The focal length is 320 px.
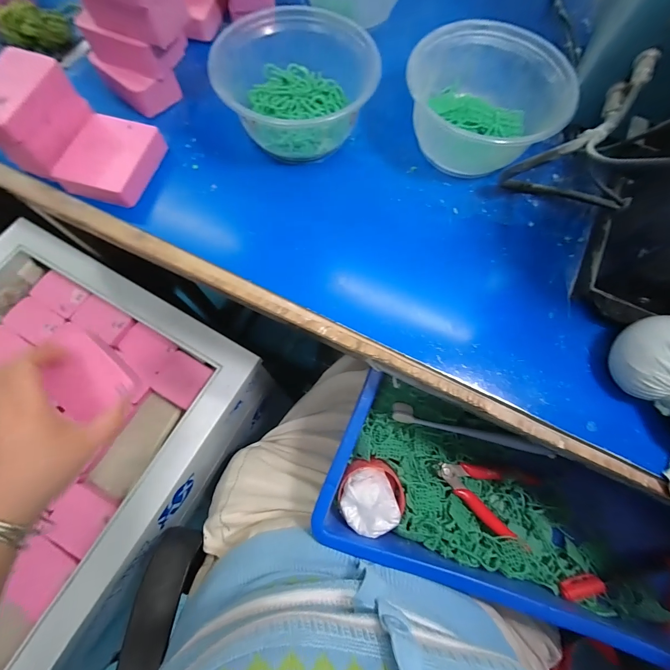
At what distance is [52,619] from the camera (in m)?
0.317

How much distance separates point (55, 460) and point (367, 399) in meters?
0.252

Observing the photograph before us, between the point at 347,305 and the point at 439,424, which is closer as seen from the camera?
the point at 439,424

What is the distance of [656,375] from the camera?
21.6 centimetres

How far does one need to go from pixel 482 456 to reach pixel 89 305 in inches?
20.98

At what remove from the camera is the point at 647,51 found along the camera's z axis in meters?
0.245

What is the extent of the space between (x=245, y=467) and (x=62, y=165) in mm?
366

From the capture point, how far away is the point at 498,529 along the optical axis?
1.079ft

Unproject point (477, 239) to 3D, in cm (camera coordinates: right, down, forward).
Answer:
(13.0, -8.7, 29.3)

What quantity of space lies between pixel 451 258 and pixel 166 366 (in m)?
0.372

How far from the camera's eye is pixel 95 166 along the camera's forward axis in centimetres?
27.2

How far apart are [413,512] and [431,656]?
0.515ft

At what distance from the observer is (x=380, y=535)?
31.6cm

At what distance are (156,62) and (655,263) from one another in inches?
16.69

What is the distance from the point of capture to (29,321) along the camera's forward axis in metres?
0.427

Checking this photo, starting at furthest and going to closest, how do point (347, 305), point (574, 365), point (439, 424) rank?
point (347, 305) > point (439, 424) > point (574, 365)

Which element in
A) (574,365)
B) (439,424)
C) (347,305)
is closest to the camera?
(574,365)

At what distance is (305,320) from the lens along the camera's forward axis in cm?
26.1

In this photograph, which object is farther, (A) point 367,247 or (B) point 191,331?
(B) point 191,331

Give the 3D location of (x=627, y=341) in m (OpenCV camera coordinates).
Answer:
(0.207, 0.004, 0.229)

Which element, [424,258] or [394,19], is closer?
[424,258]

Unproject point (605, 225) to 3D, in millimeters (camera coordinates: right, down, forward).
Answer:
(231, -93, 275)

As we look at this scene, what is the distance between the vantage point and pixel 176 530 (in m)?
0.392
